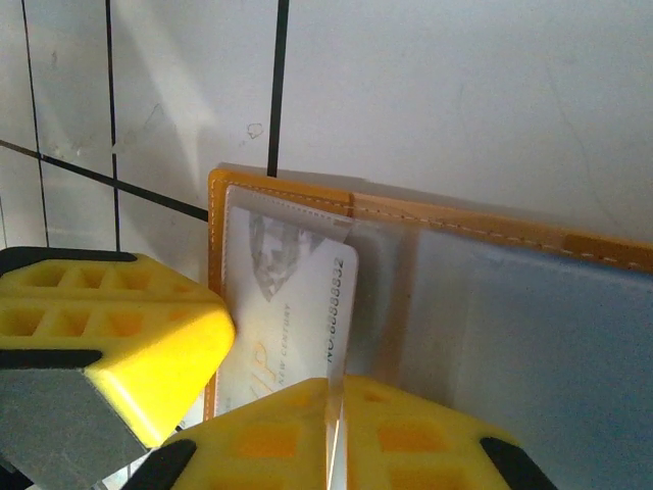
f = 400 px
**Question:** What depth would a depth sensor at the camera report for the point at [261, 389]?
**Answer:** 4.7 inches

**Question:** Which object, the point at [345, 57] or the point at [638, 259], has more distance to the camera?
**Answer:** The point at [345, 57]

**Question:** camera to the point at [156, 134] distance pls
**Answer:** 5.9 inches

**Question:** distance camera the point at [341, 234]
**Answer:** 3.8 inches

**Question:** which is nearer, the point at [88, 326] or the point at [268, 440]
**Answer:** The point at [268, 440]

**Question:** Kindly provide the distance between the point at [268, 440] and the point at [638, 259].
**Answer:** 2.7 inches

